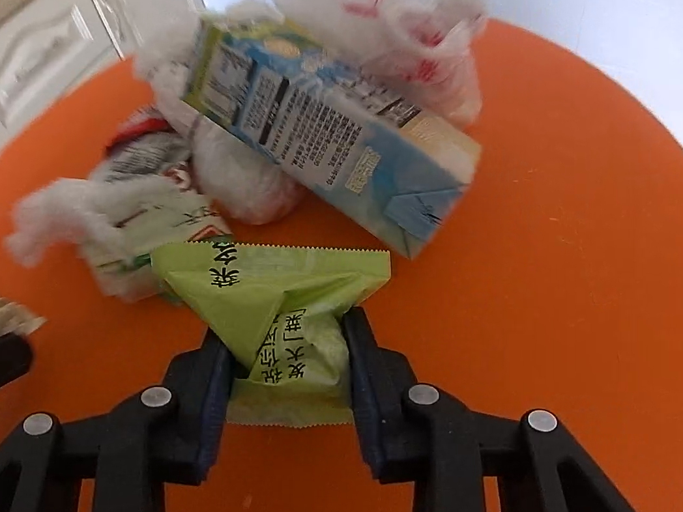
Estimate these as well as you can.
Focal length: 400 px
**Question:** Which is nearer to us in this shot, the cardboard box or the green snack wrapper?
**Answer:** green snack wrapper

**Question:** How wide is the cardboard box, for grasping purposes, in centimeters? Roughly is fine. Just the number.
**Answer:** 5

